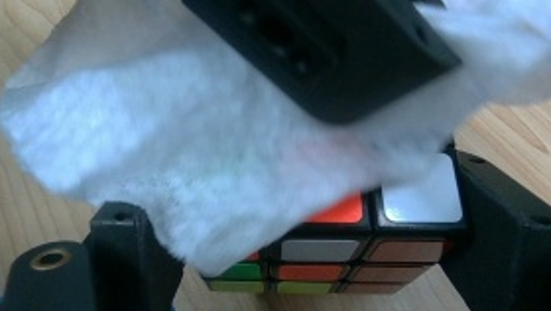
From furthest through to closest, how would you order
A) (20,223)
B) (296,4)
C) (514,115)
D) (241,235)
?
1. (514,115)
2. (20,223)
3. (241,235)
4. (296,4)

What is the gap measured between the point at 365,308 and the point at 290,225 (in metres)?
0.092

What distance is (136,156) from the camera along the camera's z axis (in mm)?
76

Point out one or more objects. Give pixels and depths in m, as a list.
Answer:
- wipe [176,138]: 0.075 m
- colour cube [343,252]: 0.076 m

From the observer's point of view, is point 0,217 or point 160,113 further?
point 0,217

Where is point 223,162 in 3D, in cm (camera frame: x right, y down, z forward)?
(-1.0, 0.1, 7.8)

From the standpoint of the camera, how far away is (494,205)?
6.9 cm

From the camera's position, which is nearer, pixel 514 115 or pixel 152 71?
pixel 152 71

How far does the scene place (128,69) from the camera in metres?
0.074

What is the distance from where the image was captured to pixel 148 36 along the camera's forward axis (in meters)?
0.075

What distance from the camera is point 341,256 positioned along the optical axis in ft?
0.258

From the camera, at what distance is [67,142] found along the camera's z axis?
3.01 inches

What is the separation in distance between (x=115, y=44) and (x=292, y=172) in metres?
0.039

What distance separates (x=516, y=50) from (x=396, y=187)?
27mm

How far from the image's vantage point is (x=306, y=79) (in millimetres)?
67

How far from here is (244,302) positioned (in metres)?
0.150

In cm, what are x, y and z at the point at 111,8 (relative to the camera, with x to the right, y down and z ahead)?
(-2.9, -2.6, 7.6)

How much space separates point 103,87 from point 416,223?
0.058m
